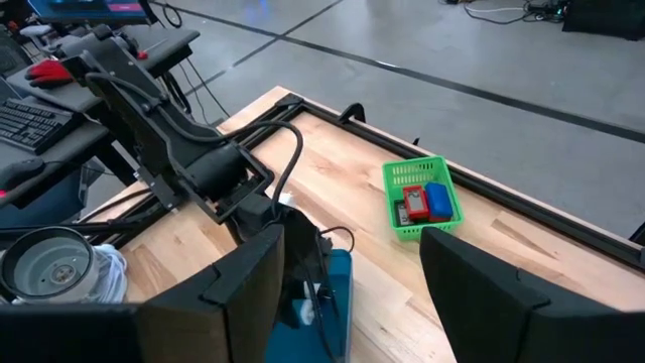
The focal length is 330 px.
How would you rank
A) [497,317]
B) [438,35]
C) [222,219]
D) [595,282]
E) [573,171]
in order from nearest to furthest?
[497,317]
[222,219]
[595,282]
[573,171]
[438,35]

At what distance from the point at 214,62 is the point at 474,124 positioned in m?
2.643

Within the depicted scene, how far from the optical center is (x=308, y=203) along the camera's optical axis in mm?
678

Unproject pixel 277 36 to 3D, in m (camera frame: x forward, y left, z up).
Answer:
(3.465, 0.472, 1.554)

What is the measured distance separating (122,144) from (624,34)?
3159 mm

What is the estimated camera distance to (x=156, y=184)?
75.5 centimetres

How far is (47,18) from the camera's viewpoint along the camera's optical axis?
1103 mm

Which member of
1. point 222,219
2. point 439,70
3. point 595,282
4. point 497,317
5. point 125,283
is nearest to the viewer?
point 497,317

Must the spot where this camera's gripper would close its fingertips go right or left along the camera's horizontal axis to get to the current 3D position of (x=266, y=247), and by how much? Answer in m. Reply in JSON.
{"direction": "left", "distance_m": 0.025}

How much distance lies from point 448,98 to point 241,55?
215.2 cm

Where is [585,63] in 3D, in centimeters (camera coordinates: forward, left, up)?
(217.6, -176.4, 80.7)

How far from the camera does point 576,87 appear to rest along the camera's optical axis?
2.036 metres

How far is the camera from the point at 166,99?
375 millimetres

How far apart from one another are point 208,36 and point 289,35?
1.178 m

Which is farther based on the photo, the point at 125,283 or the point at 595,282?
the point at 125,283

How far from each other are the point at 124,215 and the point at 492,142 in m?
1.849

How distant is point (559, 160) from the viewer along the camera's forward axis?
169.0 cm

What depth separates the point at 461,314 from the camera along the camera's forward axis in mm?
81

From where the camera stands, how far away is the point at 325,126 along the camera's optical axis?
83.2 centimetres

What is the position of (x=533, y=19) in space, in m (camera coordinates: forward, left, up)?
(2.662, -1.736, 1.343)

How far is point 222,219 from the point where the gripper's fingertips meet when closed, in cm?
26.1

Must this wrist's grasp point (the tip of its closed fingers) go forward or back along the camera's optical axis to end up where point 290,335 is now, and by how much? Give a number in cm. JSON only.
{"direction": "forward", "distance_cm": 39.5}

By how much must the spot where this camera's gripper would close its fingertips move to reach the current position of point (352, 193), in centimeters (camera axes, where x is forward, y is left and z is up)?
(56.0, -5.1, -0.1)

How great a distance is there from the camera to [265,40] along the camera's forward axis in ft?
11.335

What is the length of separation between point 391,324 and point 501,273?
46.1cm

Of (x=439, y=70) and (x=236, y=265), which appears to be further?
(x=439, y=70)

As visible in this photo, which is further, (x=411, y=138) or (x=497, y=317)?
(x=411, y=138)
